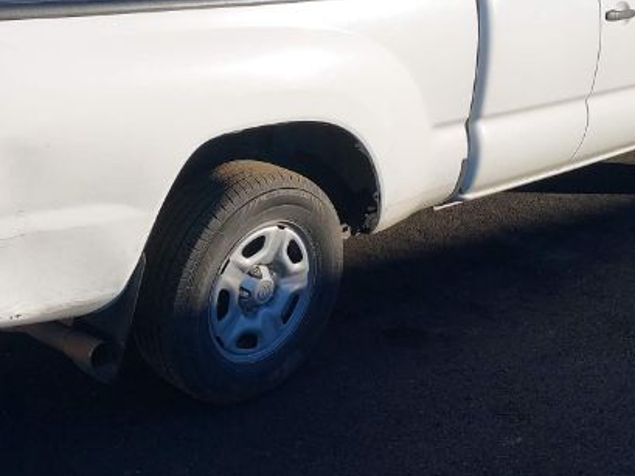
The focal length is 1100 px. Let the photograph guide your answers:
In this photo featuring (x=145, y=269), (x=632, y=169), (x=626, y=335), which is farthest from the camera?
(x=632, y=169)

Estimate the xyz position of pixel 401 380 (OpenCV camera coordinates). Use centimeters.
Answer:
(29, 50, 394)

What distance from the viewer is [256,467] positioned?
11.0 ft

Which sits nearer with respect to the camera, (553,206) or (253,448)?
(253,448)

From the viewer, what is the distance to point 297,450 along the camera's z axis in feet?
11.4

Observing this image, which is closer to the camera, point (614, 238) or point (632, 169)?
point (614, 238)

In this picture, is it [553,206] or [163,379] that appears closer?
[163,379]

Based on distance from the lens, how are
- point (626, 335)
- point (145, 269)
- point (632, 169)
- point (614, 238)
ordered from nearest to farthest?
point (145, 269) → point (626, 335) → point (614, 238) → point (632, 169)

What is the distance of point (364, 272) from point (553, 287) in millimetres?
800

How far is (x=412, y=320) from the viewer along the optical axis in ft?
14.5

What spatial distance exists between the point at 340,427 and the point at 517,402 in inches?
25.8

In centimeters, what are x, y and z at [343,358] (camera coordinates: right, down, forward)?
(9, 44, 407)

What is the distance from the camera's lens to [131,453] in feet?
11.1

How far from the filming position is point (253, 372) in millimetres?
3655

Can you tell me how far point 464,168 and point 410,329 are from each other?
66 centimetres

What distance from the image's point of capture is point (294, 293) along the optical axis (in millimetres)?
3745

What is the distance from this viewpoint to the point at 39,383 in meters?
3.72

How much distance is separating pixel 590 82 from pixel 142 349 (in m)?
2.33

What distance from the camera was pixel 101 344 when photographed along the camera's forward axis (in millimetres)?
3179

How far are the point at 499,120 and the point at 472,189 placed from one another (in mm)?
286

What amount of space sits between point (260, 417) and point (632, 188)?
11.0 ft

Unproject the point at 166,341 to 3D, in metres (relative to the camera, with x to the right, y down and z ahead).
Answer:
(-0.46, 0.31, 3.34)

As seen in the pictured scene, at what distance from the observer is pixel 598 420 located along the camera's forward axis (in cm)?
379
